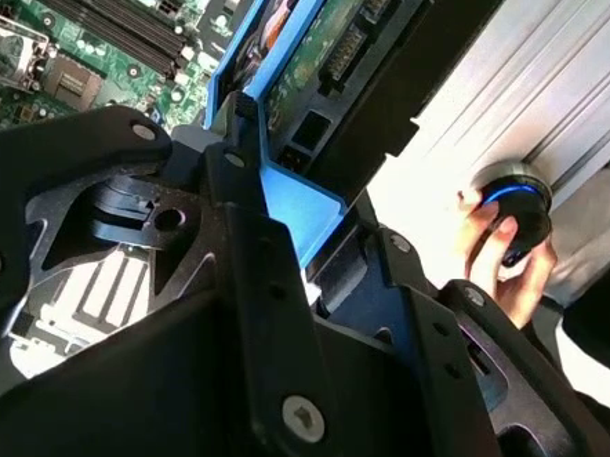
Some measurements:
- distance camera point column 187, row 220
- Approximately 110 mm.
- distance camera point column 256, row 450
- Approximately 63 mm.
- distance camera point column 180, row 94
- Approximately 431 mm.
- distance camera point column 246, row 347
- Approximately 72 mm.
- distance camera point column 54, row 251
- Approximately 97 mm.
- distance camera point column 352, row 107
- Approximately 126 mm.
